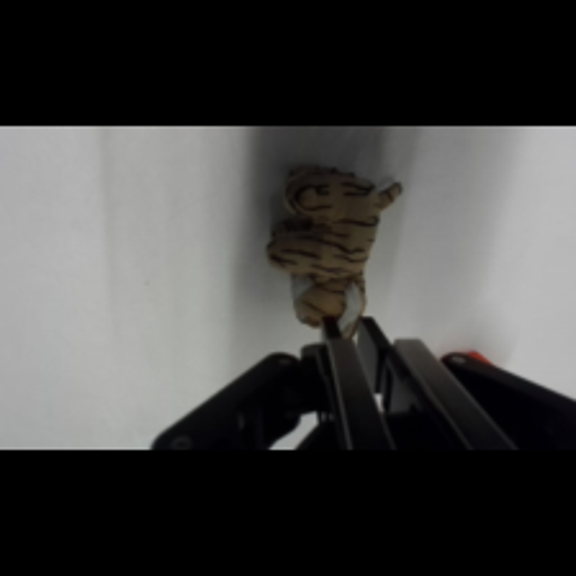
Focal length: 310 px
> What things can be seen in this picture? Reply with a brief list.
striped plush toy, black gripper, small red-orange patch, pale surface
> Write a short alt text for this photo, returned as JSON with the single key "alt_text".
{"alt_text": "A striped plush toy on a pale surface, seen from above a black robotic gripper"}
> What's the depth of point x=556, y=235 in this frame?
298 millimeters.
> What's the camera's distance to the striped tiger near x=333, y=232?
220 millimeters.
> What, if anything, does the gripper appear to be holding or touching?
The gripper's fingertips are at one end of a striped plush toy and appear to be touching it, though a firm grip isn't clear.
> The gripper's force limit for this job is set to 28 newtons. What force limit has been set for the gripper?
The gripper's force limit is set to 28 newtons.
